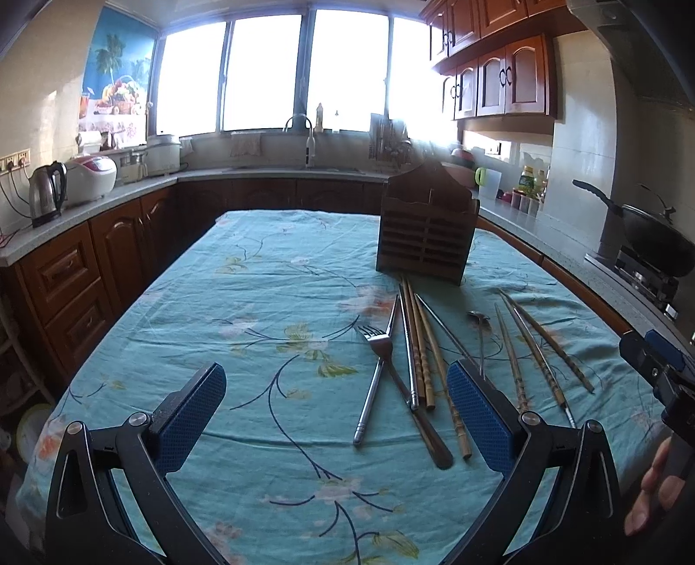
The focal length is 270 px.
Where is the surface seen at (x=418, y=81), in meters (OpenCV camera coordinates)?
(0.664, -1.619, 1.596)

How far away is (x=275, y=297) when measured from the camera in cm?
32.3

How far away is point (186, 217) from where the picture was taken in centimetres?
133.8

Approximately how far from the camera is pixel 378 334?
0.892 feet

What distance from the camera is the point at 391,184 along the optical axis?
1.303 feet

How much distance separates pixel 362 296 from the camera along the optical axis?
339 millimetres

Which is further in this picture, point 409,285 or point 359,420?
point 409,285

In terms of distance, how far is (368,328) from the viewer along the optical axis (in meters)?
0.281

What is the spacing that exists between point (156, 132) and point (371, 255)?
2.332 m

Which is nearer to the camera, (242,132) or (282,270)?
(282,270)

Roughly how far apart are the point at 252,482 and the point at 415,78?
2391mm

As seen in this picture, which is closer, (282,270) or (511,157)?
(282,270)

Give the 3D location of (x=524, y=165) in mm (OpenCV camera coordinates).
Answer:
(1071, -673, 1113)

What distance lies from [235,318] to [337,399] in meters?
0.147

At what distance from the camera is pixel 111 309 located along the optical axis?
2.618 feet

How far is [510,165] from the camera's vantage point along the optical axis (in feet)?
4.094

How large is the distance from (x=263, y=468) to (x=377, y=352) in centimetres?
14.0
